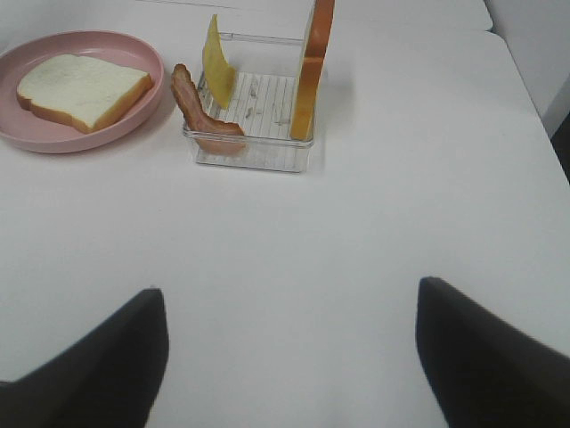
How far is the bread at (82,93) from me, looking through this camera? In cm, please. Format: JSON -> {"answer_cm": 49.7}
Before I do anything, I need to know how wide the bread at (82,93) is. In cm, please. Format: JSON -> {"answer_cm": 12.7}
